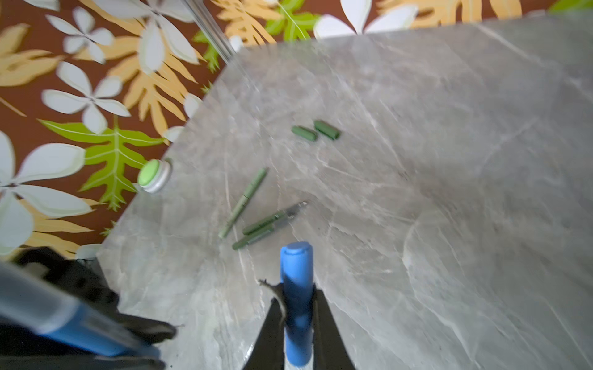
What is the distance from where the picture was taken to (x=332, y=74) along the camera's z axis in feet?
1.405

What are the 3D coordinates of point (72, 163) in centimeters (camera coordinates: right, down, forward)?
(-54.5, -4.6, 50.9)

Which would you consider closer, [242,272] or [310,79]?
[242,272]

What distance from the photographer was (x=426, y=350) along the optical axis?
0.201 m

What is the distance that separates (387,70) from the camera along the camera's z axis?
1.209 feet

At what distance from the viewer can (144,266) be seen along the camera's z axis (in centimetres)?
43.6

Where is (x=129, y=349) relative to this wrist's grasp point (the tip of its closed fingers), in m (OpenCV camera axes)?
(-0.085, 0.030, 0.013)

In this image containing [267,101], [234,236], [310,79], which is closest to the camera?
[234,236]

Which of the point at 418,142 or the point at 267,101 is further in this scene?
the point at 267,101

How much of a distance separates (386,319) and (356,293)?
0.124 feet

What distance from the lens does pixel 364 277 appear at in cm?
24.9

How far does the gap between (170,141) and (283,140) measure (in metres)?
0.460

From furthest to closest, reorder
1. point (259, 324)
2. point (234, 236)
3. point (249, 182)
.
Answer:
point (249, 182) > point (234, 236) > point (259, 324)

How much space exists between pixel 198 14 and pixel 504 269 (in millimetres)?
850

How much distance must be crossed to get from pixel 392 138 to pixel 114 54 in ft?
2.207

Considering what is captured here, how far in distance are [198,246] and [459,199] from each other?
413mm

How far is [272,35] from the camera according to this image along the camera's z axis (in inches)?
22.90

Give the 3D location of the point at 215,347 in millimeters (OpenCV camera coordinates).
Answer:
(-114, 217, 295)

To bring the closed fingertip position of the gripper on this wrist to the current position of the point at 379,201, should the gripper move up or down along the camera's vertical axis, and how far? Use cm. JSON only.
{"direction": "up", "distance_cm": 2.8}

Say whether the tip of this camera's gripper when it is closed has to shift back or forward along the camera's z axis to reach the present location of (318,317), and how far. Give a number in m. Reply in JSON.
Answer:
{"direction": "back", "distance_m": 0.020}

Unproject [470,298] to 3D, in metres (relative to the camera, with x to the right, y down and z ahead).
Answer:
(0.170, 0.105, 0.202)

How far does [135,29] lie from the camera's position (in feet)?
1.756

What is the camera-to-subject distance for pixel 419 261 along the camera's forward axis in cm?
23.2

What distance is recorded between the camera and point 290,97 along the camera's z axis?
18.06 inches

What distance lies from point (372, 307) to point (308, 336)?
17.3 centimetres

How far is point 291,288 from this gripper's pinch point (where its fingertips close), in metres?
0.012

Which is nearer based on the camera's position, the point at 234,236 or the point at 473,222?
the point at 473,222
